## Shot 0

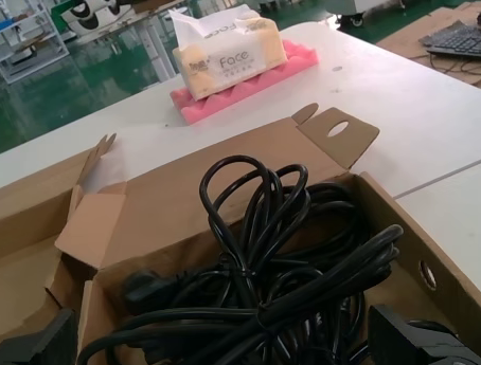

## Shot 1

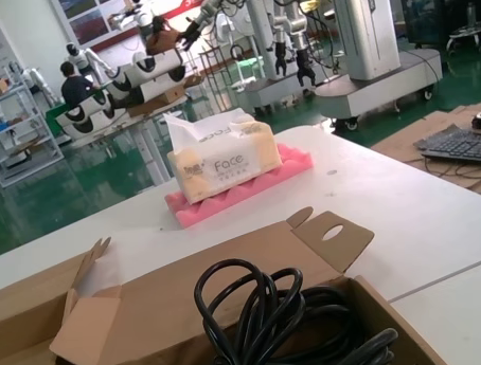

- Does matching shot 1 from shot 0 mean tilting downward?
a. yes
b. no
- b.
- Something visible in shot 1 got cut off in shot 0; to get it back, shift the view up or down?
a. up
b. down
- a.
